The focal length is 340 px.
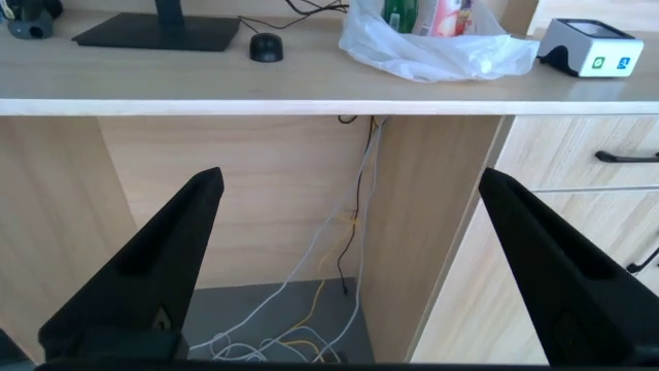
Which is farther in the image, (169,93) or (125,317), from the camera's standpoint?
(169,93)

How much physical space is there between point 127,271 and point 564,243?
11.5 cm

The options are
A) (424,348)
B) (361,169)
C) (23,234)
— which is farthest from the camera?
(361,169)

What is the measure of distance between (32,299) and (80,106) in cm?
46.8

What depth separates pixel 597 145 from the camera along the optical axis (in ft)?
1.63

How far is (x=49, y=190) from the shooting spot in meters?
0.64

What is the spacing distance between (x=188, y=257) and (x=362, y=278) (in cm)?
113.9

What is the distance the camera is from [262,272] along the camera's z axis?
1210 millimetres

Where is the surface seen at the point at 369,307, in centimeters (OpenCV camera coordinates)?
(13.6, 39.3, 113.0)

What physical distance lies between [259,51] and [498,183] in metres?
0.45

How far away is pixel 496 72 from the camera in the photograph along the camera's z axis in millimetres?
443

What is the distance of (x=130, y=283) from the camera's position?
0.07 m

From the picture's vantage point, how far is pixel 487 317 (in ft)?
2.50

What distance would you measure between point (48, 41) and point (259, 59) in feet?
1.05

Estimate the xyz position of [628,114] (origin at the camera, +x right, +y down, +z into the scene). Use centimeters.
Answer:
(42.4, -10.9, 46.9)

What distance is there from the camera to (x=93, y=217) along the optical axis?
78.5 centimetres

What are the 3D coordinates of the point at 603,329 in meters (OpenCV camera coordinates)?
(0.058, 0.029, 0.070)

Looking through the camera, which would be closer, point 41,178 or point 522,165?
point 522,165

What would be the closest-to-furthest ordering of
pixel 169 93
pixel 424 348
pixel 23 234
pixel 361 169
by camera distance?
1. pixel 169 93
2. pixel 23 234
3. pixel 424 348
4. pixel 361 169

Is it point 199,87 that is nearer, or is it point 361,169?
point 199,87

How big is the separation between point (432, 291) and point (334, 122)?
478 mm

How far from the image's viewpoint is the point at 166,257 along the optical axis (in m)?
0.09

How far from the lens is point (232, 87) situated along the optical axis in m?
0.41
